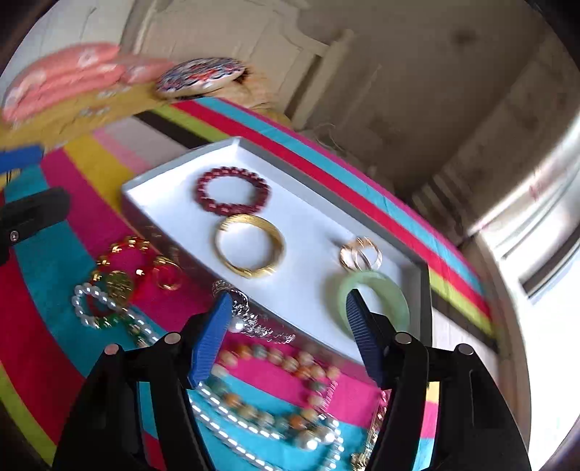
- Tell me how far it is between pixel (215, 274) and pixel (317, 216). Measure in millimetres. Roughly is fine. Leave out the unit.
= 157
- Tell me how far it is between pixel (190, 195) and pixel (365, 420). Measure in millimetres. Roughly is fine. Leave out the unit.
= 251
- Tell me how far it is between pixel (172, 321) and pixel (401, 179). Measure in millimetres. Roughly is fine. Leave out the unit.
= 1157
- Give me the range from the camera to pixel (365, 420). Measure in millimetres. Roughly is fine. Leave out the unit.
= 125
